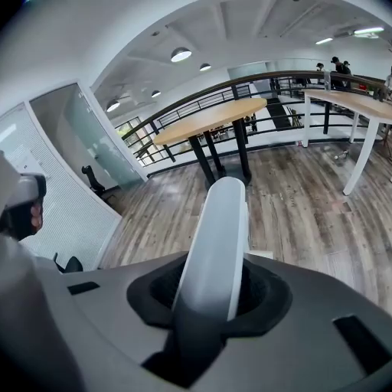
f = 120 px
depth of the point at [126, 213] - 6.0ft
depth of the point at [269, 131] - 4.4ft
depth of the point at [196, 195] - 4.5ft
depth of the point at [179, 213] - 4.2ft
